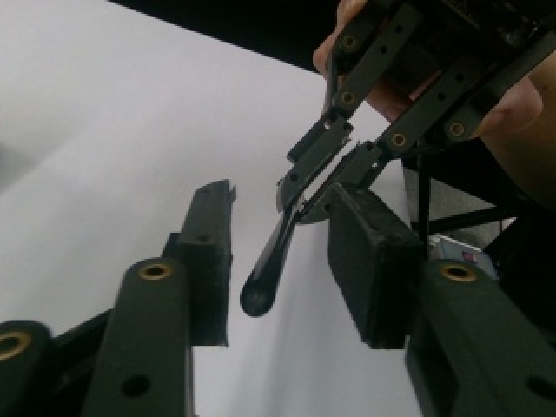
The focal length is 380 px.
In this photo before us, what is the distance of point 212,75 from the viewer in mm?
417

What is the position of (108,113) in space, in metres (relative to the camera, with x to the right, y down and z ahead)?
(-0.146, -0.082, 0.312)

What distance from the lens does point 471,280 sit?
2.88 inches

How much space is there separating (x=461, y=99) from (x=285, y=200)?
0.251ft

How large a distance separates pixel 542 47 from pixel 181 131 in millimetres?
256

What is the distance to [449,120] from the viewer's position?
0.145 metres

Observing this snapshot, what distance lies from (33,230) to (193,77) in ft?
0.829

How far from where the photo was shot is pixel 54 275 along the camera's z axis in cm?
19.4

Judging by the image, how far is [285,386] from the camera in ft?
0.639

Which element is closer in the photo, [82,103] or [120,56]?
[82,103]

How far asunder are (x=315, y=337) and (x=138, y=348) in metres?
0.182

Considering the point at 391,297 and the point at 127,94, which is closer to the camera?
the point at 391,297

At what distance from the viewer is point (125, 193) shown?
0.831 ft

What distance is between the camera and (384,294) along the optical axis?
8.1 cm

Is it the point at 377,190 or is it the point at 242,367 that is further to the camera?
the point at 377,190

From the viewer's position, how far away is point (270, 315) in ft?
0.729

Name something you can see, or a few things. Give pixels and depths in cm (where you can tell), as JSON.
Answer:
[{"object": "white counter", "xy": [91, 131], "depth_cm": 28.8}, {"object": "thin black brush", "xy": [270, 264]}]

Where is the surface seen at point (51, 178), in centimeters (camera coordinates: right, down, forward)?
(-15.4, -2.1, 24.2)
